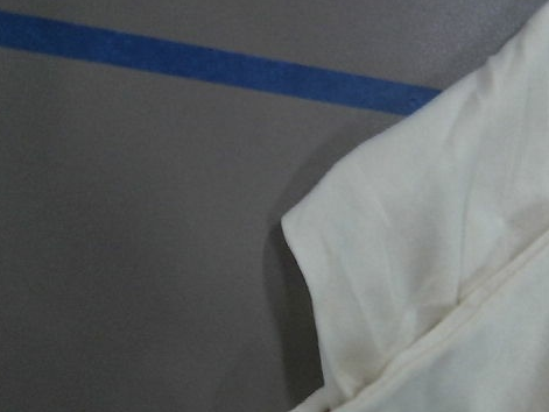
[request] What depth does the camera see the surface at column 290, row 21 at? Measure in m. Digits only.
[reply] 0.157
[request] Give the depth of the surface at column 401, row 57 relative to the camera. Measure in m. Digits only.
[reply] 0.159
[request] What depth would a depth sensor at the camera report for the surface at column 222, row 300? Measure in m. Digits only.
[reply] 0.148
